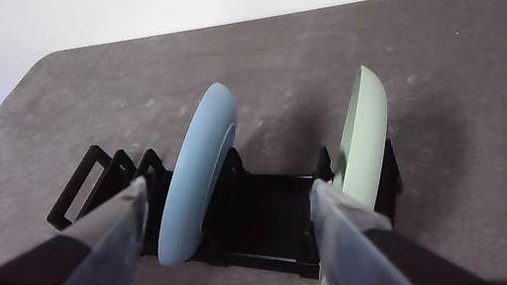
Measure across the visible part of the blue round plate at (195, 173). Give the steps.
Physical size ≈ 18.1 cm
Edges: (168, 264), (226, 87)
Size in the image = sqrt((226 - 168)^2 + (264 - 87)^2) = 186 px
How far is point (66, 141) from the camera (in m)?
0.793
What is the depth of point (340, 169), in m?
0.476
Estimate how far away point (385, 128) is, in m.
0.341
